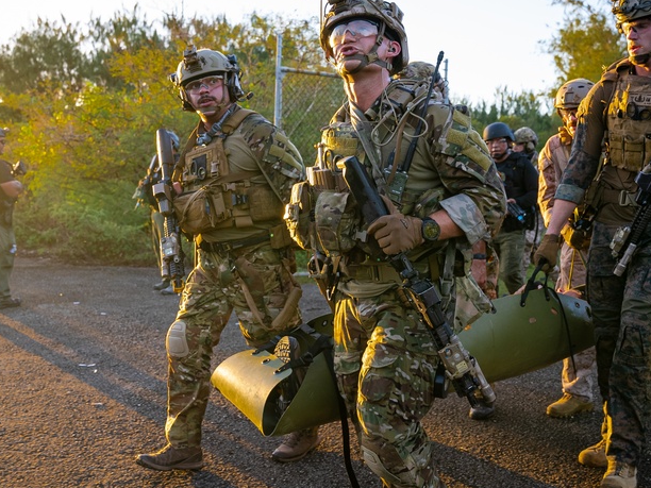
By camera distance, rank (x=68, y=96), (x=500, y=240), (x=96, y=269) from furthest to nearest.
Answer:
(x=68, y=96), (x=96, y=269), (x=500, y=240)

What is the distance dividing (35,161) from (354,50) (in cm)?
1312

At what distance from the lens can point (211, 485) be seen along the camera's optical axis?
3560mm

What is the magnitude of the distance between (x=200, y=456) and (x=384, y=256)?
1.79 meters

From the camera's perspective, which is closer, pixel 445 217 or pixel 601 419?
pixel 445 217

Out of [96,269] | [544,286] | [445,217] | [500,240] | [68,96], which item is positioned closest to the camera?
[445,217]

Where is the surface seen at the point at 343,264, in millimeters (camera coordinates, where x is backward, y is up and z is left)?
(-2885, -87, -77)

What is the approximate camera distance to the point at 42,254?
13759 mm

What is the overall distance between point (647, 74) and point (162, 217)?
2.93m

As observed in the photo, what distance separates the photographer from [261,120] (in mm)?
3935

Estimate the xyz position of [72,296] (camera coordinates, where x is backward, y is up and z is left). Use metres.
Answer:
(-9.26, -0.71, 3.45)

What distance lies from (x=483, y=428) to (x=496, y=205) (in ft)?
6.76

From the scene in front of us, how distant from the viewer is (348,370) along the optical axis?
9.43 ft

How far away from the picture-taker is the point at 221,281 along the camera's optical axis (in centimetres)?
380

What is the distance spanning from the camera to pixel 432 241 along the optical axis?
2.76 m

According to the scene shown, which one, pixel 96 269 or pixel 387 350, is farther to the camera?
pixel 96 269

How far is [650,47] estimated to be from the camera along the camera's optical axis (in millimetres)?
3431

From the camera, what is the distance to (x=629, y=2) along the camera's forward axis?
340cm

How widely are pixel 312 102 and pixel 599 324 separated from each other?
6193 millimetres

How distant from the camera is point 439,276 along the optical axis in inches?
111

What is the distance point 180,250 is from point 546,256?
2199 millimetres

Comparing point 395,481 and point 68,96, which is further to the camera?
point 68,96

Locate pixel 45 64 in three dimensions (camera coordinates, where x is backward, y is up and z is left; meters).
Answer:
(-29.11, 7.67, 11.95)
